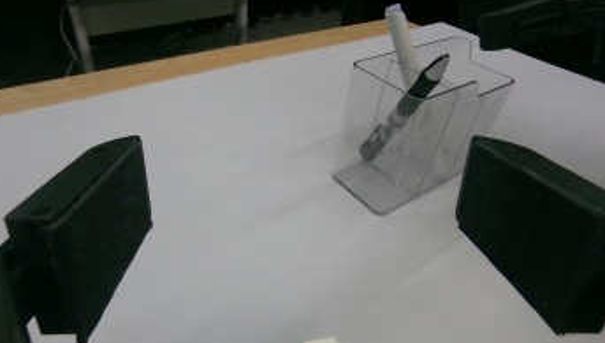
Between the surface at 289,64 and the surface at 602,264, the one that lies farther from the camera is the surface at 289,64.
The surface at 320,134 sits 38.2cm from the camera.
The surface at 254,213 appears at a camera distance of 28.9cm.
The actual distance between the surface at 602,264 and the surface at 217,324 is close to 19.5cm.
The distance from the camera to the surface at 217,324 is 21.8cm.
